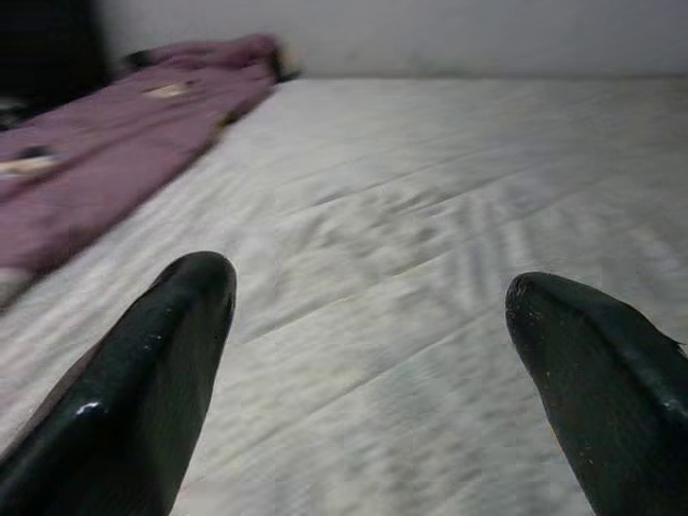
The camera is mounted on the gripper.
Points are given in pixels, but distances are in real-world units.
The distance from the spot at (471, 134) to the spot at (460, 438) is 677 millimeters.
The distance between the lens and the spot at (209, 191) is 659 millimeters.
From where the picture was taken, the spot at (460, 438) is about 296 millimeters away.
The distance between the camera and the spot at (320, 227) comes out to 551 millimeters.
